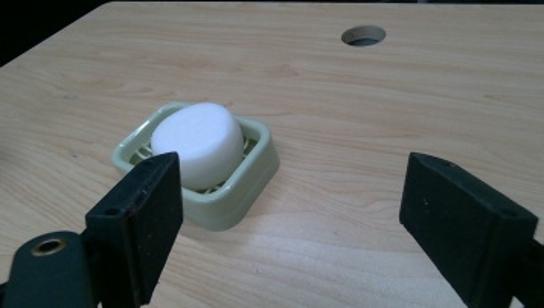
- the soap at 197,142 z-depth: 226 millimetres
- nearest to cam (the dish at 236,200|the spot at pixel 294,34): The dish at 236,200
- real distance the dish at 236,200 to the spot at pixel 503,19: 349 millimetres
